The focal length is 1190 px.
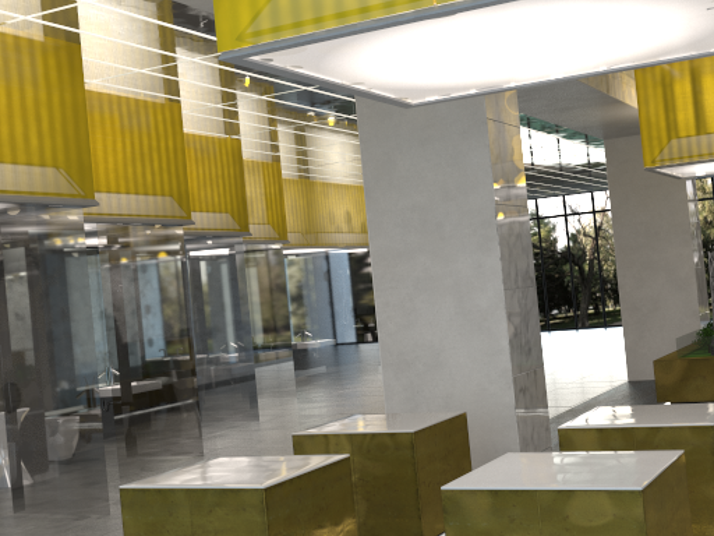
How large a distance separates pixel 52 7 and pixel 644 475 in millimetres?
8203

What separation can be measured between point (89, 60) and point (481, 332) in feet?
20.6

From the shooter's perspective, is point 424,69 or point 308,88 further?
point 308,88

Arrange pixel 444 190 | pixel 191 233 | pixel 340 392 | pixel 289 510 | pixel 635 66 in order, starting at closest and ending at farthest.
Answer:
pixel 289 510, pixel 635 66, pixel 444 190, pixel 191 233, pixel 340 392

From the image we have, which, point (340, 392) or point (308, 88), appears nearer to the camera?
point (308, 88)

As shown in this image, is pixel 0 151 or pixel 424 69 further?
pixel 0 151

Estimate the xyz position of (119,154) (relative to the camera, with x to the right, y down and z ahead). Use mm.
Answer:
(-3651, -1745, 17956)

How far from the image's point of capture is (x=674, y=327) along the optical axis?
26964 mm

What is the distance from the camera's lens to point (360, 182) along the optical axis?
123 feet

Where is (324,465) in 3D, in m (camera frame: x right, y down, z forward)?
(-0.28, 1.57, 9.51)

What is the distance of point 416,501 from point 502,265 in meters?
3.80

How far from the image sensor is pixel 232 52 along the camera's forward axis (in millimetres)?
7936

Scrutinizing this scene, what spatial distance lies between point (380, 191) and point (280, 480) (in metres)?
6.46

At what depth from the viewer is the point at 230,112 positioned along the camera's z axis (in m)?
21.3

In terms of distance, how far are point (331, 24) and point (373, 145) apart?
712 centimetres

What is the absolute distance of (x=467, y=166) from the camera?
46.8ft

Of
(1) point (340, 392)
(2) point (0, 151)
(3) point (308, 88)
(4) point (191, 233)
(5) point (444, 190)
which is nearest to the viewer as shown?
(2) point (0, 151)

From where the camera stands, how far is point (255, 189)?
2863cm

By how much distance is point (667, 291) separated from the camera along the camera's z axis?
2701 centimetres

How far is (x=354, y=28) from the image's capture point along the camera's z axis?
24.8ft

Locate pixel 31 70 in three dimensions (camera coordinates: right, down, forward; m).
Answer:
(-3.84, -2.34, 13.72)

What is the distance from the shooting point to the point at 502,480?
811 centimetres

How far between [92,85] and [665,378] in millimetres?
11117
